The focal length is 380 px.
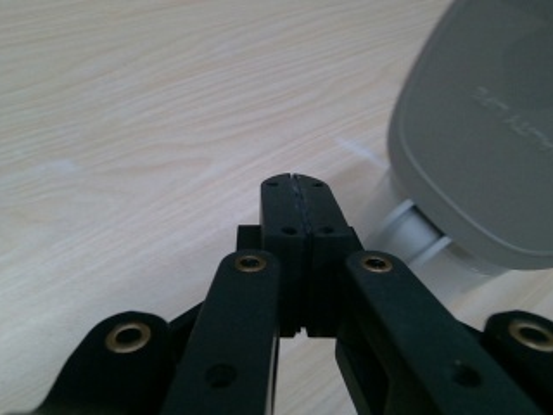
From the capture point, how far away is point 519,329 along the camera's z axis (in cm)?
6.3

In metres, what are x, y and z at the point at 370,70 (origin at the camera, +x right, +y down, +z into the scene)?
(0.086, -0.126, 0.346)

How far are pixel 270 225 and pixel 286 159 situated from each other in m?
0.179

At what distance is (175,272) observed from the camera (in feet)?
0.674

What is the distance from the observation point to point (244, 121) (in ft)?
0.914

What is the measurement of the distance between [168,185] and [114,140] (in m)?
0.051

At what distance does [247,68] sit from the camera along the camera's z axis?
0.313 m

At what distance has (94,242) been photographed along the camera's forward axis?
0.205m

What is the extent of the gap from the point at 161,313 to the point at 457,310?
6.79 inches

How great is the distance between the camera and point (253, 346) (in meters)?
0.056

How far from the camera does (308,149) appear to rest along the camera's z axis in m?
0.276

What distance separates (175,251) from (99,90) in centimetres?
14.2

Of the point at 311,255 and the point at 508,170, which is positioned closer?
the point at 311,255

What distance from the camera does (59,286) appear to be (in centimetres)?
18.9

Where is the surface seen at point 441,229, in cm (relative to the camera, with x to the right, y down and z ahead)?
(6.1, 0.8, 13.9)

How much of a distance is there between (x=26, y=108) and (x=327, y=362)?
0.250m

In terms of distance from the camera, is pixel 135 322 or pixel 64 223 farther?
pixel 64 223

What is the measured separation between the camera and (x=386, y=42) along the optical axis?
378 millimetres

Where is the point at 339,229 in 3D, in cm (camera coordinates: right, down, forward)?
(1.5, 0.5, 9.0)

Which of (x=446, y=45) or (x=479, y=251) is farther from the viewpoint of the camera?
(x=479, y=251)

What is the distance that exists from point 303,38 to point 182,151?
181 mm

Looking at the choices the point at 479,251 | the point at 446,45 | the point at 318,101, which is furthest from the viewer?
the point at 318,101

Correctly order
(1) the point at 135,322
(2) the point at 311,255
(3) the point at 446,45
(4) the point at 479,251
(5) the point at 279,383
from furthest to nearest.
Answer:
(5) the point at 279,383, (4) the point at 479,251, (3) the point at 446,45, (2) the point at 311,255, (1) the point at 135,322
